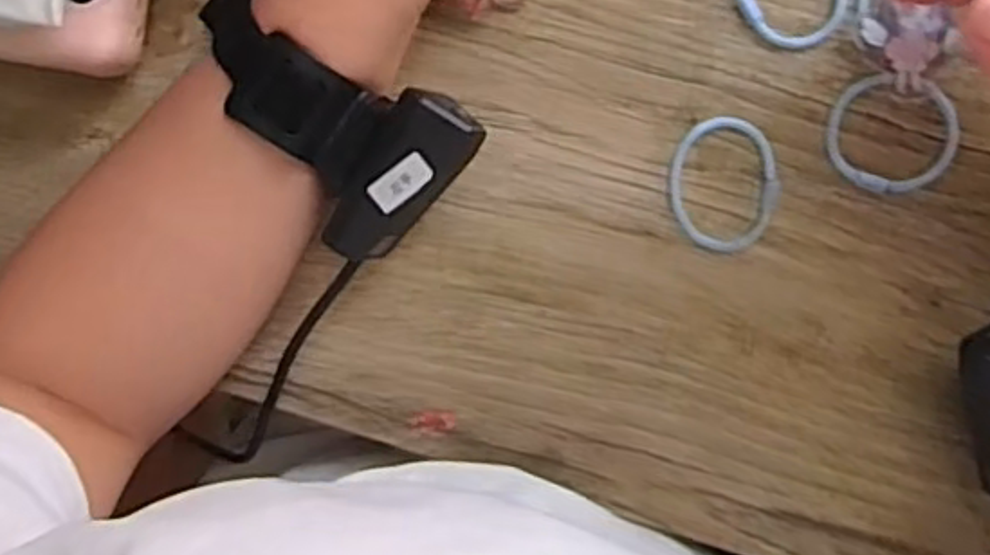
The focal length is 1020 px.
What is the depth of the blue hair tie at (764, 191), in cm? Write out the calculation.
Opposite edges: (722, 116), (722, 254)
True size ≈ 5.6 cm
Size in pixels = 254 - 116 = 138 px
Depth = focal length · true size / size in pixels = 1020 · 5.6 / 138 = 41.4 cm
